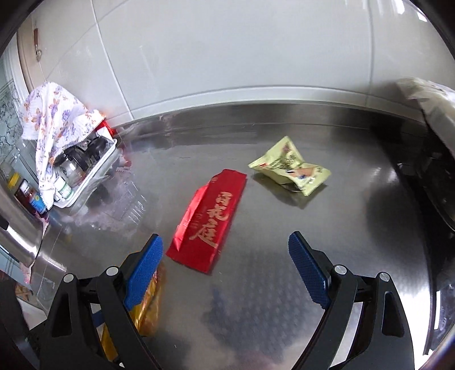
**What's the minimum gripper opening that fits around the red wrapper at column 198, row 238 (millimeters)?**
56

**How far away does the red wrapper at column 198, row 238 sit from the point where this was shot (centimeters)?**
18.7

